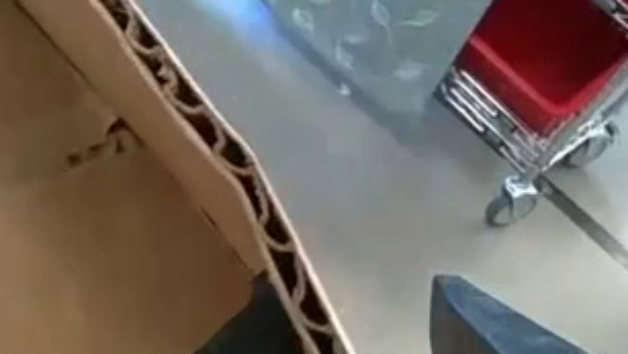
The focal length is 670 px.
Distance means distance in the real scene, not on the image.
What's the spatial distance between the spot at pixel [477, 23] and the spot at pixel [195, 52]? Round it. Don't use digits. seventy centimetres
What depth would a depth sensor at the camera report for the spot at pixel [598, 172]? Round it. Don't use digits. one hundred ninety-six centimetres
I need to know which is nearer the camera, the spot at pixel [424, 95] or the spot at pixel [438, 291]. the spot at pixel [438, 291]
Give me the range from the camera to the spot at pixel [600, 148]. Round it. Don't use digits. one hundred ninety-two centimetres
camera to the spot at pixel [195, 52] distance pls
Round it. Don't use digits. one hundred seventy centimetres
depth check: the spot at pixel [477, 23] vs the spot at pixel [477, 328], which is farther the spot at pixel [477, 23]
Using depth, how far is the spot at pixel [438, 291] from the spot at pixel [600, 148]? Round it. Don't use digits. two hundred centimetres
I'm wondering how far the spot at pixel [424, 95] is from the spot at pixel [598, 172]. Round it. Don't use digits. seventy-two centimetres
